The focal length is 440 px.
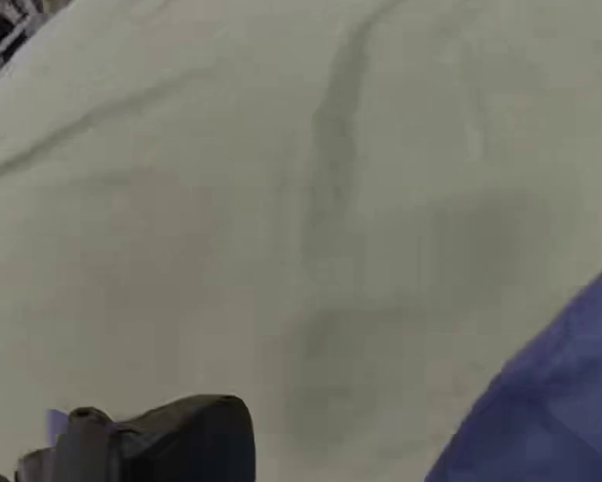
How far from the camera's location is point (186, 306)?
19.8 centimetres

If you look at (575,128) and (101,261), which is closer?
(575,128)

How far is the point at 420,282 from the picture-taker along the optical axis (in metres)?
0.146

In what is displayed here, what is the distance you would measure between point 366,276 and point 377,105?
10.1 centimetres

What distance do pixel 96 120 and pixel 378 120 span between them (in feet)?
1.038

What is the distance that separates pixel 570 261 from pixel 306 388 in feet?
0.321

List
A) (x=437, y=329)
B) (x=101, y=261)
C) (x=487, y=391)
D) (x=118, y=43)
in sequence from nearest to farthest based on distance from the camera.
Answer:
1. (x=487, y=391)
2. (x=437, y=329)
3. (x=101, y=261)
4. (x=118, y=43)

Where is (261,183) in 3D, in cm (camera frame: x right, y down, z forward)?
(-2.0, -2.8, 22.3)

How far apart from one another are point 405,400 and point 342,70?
0.646 ft

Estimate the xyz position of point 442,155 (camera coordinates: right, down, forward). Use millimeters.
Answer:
(59, -36, 177)

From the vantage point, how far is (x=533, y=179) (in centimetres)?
14.8

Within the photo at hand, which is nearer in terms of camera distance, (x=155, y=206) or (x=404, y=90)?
(x=404, y=90)

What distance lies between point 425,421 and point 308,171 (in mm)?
128

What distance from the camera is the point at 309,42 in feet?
0.989

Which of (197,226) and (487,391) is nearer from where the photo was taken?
(487,391)

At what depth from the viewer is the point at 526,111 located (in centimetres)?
16.9

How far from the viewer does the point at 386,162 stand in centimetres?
19.0

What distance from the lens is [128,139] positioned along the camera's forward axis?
338 mm

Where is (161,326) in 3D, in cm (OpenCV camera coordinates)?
(-6.5, 3.8, 20.0)

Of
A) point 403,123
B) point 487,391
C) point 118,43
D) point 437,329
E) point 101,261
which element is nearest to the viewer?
point 487,391

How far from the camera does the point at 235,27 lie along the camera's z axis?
0.390m

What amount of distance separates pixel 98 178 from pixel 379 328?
0.264 meters

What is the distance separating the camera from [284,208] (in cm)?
20.4
